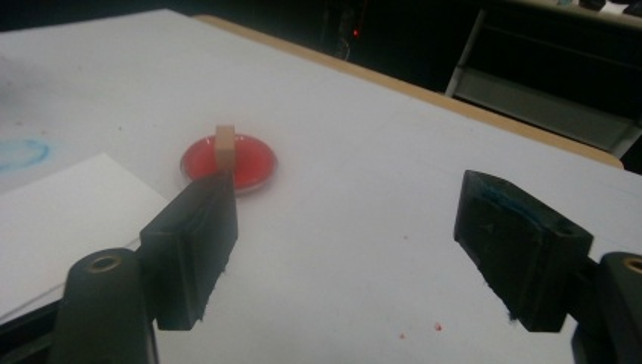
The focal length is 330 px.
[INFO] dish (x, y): (256, 163)
